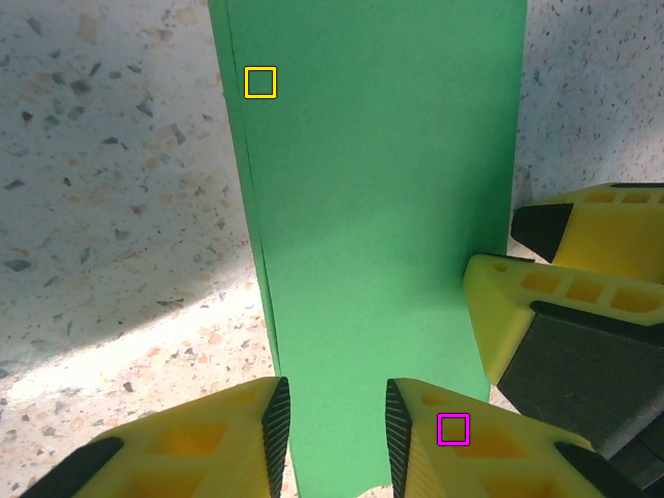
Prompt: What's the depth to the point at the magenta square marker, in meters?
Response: 0.069 m

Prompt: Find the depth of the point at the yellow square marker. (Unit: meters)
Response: 0.101 m

